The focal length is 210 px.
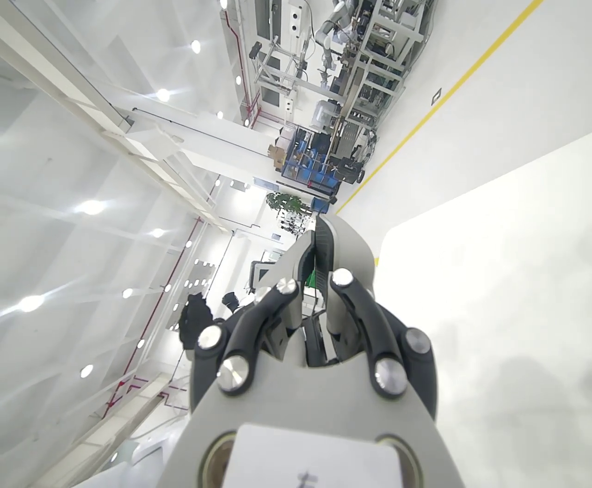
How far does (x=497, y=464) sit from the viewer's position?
20.8 centimetres

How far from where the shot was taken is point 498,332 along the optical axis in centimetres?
25.2

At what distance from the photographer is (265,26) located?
4776 mm

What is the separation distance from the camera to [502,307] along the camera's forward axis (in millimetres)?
258

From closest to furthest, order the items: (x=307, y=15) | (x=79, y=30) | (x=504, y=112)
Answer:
(x=504, y=112)
(x=79, y=30)
(x=307, y=15)

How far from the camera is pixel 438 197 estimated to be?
1544 mm

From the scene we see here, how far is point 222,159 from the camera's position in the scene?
15.356 ft

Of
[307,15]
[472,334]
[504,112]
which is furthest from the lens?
[307,15]

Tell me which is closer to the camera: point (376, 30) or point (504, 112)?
point (504, 112)

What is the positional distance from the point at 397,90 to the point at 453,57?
56.17 inches

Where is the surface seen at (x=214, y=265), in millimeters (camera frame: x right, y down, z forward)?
(-3242, 1217, 6728)

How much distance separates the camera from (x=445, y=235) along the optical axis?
394mm

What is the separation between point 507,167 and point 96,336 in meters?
6.944

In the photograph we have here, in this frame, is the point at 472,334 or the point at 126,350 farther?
the point at 126,350

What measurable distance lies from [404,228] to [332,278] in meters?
0.514

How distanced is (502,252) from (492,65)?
1.904m

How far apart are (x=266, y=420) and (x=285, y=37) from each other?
6.283 meters

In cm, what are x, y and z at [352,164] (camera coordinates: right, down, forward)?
(75.9, -124.2, 401.9)

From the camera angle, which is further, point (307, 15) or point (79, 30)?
point (307, 15)

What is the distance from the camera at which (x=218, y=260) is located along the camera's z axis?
6.795 metres

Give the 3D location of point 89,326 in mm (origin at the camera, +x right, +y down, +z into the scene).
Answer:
(-4484, 1959, 4108)

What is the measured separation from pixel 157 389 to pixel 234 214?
539.7cm

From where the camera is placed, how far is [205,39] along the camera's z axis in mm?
4413
